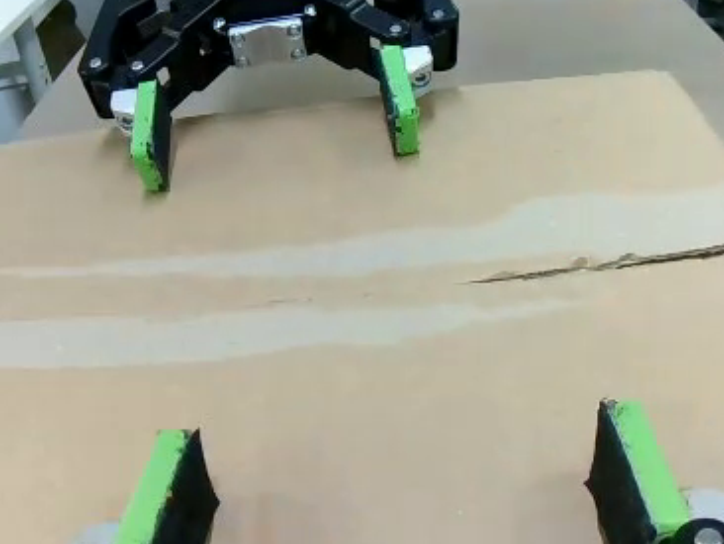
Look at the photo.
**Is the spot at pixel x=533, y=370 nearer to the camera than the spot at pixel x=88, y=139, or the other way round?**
The spot at pixel x=533, y=370

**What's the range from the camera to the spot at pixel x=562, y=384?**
Roughly 16.4 cm

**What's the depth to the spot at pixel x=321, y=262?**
Roughly 21.8 cm

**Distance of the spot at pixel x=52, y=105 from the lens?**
Roughly 56.1 cm

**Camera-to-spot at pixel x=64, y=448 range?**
Roughly 16.4 cm

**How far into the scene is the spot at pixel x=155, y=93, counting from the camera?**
Roughly 25.5 cm

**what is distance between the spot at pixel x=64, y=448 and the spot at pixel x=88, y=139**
Roughly 17.0 cm

